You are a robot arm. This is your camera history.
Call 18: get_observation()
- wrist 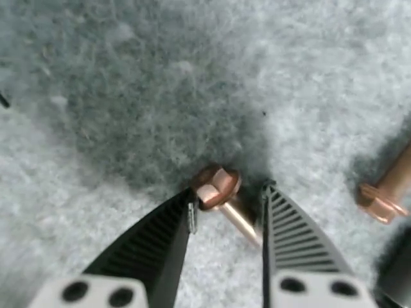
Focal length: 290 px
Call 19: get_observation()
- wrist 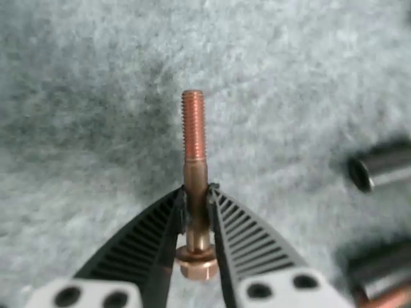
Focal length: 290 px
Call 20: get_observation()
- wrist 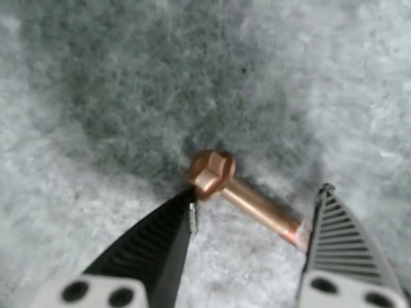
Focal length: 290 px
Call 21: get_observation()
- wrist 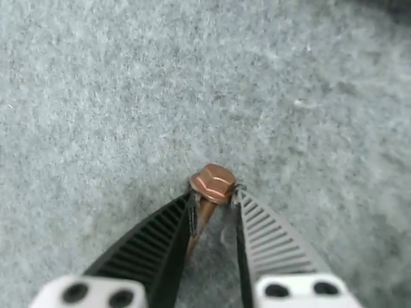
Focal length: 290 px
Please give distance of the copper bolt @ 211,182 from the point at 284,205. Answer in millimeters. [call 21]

They're about 32 millimetres apart.

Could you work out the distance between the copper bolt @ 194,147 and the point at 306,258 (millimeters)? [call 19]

Roughly 85 millimetres in a straight line.

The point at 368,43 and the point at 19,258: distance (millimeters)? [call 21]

The distance is about 225 millimetres.

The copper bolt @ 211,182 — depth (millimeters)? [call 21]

Somewhere near 117 millimetres.

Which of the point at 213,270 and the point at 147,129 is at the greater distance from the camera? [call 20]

Farther: the point at 213,270

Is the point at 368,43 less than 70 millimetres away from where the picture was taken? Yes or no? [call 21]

no

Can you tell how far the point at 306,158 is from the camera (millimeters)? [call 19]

Estimated at 137 millimetres.

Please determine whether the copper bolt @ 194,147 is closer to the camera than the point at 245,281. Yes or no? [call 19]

no

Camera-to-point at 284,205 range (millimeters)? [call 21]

It's 120 millimetres away.

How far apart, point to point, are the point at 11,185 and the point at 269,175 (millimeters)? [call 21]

Looks like 161 millimetres.

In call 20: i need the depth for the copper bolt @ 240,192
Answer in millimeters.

115 millimetres or so.

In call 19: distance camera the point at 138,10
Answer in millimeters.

Somewhere near 128 millimetres.

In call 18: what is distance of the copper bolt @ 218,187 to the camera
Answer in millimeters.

Roughly 112 millimetres from the viewpoint.

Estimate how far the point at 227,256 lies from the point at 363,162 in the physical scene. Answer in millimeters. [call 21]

Estimated: 70 millimetres.

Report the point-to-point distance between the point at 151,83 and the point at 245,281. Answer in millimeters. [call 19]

Around 95 millimetres, point to point.

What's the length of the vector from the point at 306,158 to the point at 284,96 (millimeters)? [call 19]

The distance is about 31 millimetres.

